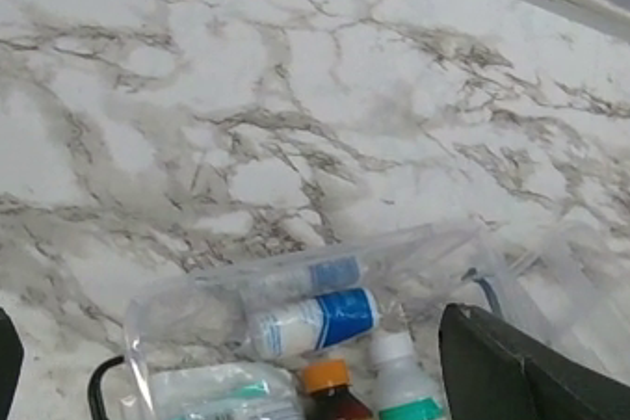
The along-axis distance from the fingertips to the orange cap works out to 142 mm.
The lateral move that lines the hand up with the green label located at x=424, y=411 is 108 mm to the right.
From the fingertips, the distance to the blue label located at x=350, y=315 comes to 331 mm.
